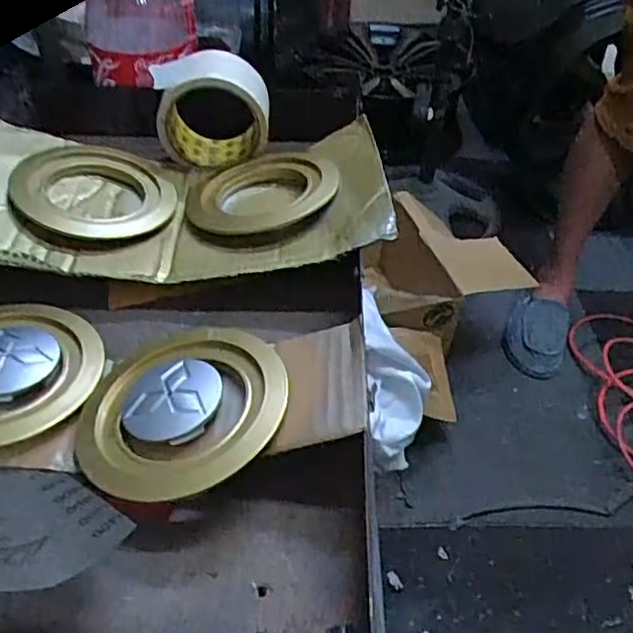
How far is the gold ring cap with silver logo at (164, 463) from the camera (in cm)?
35.8
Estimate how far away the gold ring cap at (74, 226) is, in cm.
48.6
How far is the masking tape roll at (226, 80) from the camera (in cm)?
53.9
